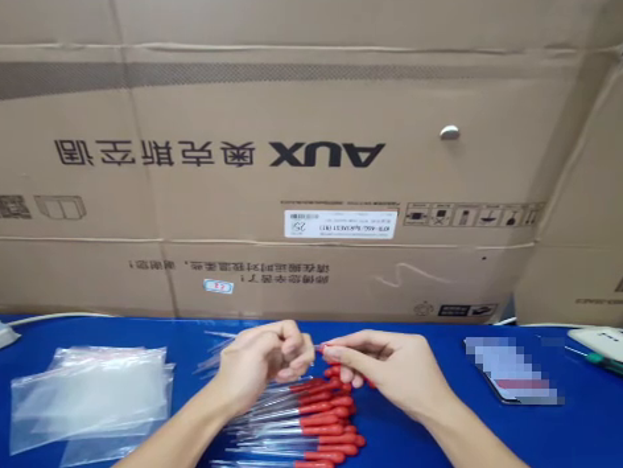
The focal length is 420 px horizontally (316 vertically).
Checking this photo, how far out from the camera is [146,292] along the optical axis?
62.5 cm

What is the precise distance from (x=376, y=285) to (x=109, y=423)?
1.383 ft

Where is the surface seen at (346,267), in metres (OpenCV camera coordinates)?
(0.050, 0.064, 0.609)

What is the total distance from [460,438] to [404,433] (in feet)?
0.319

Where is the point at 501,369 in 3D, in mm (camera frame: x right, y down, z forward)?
(251, 234, 528)

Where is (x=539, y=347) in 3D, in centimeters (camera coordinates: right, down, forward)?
(32.9, 21.4, 58.8)

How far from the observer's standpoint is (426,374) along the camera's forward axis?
367 mm

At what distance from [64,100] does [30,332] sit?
0.401 m

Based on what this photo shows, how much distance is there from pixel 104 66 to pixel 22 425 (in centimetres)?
50.1

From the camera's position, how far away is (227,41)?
490 millimetres

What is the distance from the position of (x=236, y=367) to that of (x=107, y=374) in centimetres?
22.4

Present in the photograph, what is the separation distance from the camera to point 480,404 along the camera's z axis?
0.468 m

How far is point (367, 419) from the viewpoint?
41.5 cm

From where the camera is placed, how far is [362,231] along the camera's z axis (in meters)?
0.583

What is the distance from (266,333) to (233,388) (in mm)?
76

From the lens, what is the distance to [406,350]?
15.00 inches

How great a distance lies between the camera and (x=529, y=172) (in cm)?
55.8

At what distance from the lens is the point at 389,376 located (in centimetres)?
36.4
